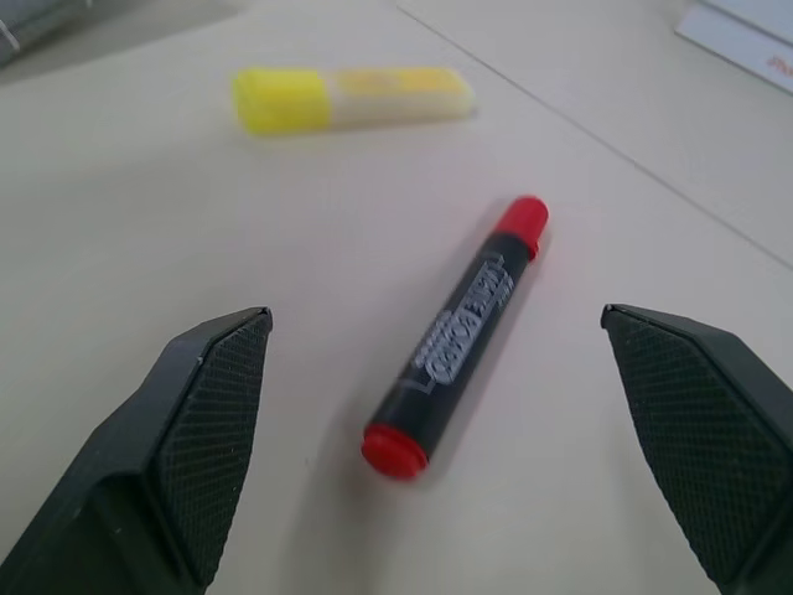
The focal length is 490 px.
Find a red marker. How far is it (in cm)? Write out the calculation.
Pixel: (455, 336)
Opposite edges: (431, 321), (485, 349)
Apparent span = √((485 - 431)² + (349 - 321)²) = 61 px
Actual span ≈ 1.8 cm
Depth = focal length × actual span / apparent span = 490 × 1.8 / 61 = 14.5 cm
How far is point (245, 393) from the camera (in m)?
0.086
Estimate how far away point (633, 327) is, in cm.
9.2
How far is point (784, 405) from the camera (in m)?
0.062
